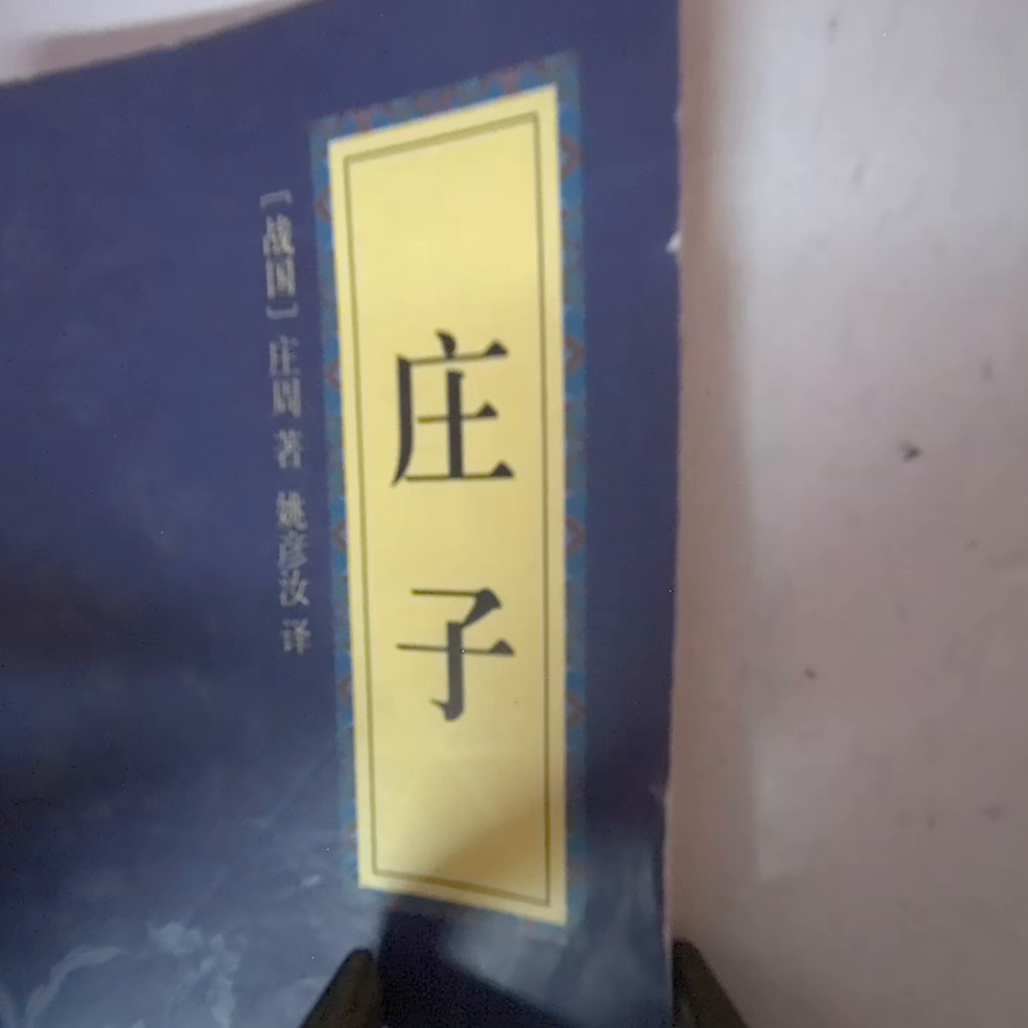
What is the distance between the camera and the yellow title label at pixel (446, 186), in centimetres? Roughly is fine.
Roughly 9 centimetres
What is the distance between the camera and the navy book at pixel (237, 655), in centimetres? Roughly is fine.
Roughly 11 centimetres
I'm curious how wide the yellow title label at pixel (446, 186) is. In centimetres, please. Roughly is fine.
Roughly 3 centimetres
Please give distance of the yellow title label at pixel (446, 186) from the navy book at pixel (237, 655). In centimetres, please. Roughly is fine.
Roughly 7 centimetres
